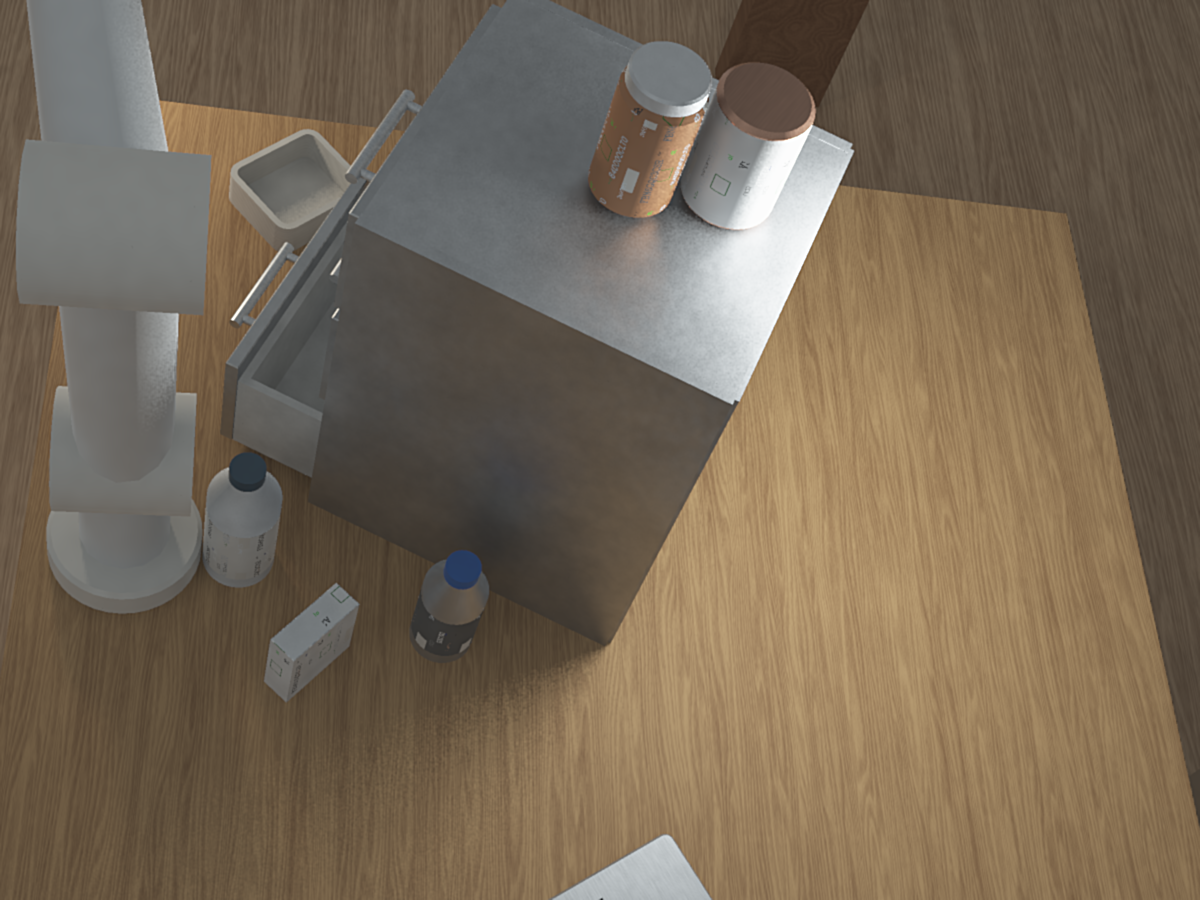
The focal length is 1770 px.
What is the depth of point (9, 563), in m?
2.311
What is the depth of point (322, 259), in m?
1.614
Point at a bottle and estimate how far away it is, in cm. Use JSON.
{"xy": [449, 608], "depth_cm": 147.1}
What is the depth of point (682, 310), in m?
1.292
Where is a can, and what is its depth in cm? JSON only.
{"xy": [746, 145], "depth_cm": 126.1}
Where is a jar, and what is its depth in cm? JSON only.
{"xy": [650, 129], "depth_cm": 124.0}
